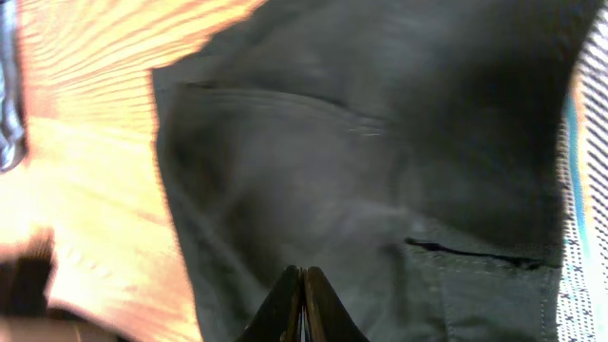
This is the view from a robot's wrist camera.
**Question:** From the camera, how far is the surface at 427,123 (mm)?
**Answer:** 148mm

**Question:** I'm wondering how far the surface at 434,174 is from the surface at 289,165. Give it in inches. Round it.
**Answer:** 3in

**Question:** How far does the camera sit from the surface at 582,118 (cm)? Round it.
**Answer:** 12cm

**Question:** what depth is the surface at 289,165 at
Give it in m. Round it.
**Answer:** 0.19m

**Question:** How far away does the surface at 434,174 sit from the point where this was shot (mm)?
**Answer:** 151mm

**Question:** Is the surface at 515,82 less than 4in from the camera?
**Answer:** No

